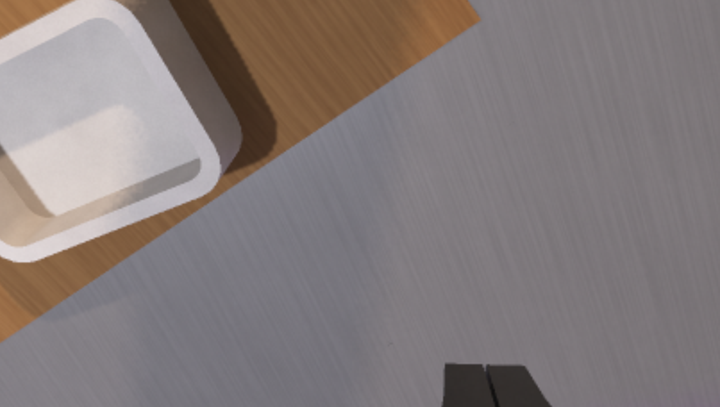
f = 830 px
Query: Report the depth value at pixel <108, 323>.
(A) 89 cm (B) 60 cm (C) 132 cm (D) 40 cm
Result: D
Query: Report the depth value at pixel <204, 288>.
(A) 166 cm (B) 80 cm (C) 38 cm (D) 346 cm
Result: C
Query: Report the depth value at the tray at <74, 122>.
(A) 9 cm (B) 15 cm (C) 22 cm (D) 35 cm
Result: D
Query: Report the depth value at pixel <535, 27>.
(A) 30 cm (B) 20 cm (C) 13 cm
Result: A
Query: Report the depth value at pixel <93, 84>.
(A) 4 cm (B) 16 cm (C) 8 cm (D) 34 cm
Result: D
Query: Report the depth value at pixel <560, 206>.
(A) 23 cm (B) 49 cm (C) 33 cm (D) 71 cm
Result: C
